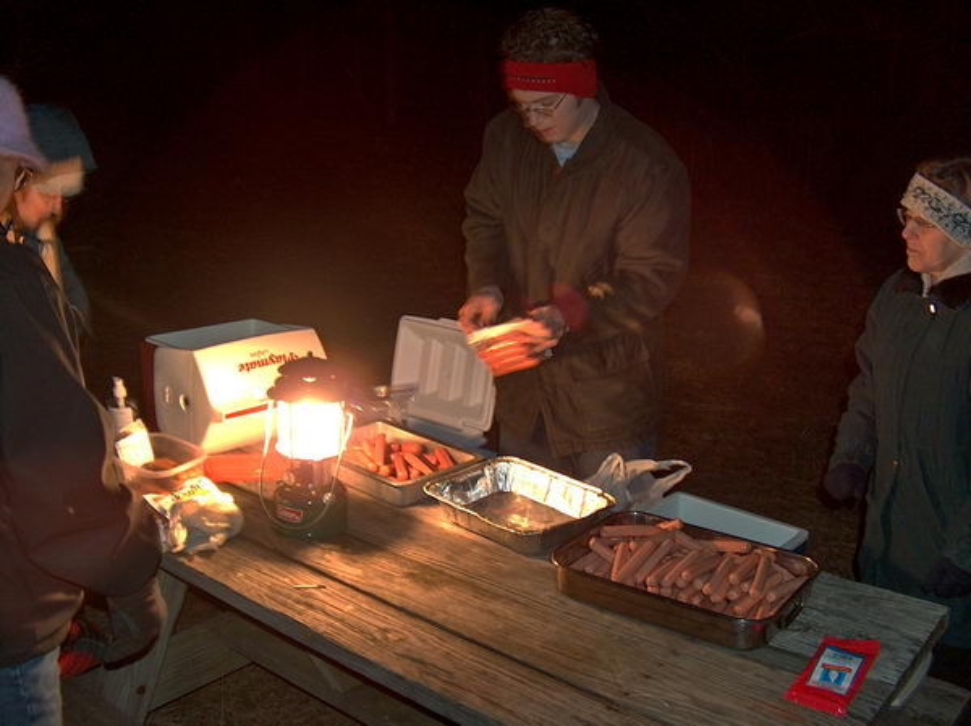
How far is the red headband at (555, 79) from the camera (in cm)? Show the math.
Opposite edges: (502, 78), (597, 78)
True size ≈ 19.7 cm
Size in pixels = 597 - 502 = 95 px
Focal length ≈ 1040 px
Distance = focal length · true size / size in pixels = 1040 · 19.7 / 95 = 215.7 cm
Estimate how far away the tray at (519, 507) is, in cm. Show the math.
Opposite edges: (424, 487), (614, 509)
True size ≈ 36.9 cm
Size in pixels = √((614 - 424)² + (509 - 487)²) = 191 px
Distance = focal length · true size / size in pixels = 1040 · 36.9 / 191 = 200.9 cm
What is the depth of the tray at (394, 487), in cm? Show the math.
Opposite edges: (355, 428), (464, 467)
True size ≈ 24.1 cm
Size in pixels = √((464 - 355)² + (467 - 428)²) = 116 px
Distance = focal length · true size / size in pixels = 1040 · 24.1 / 116 = 216.1 cm
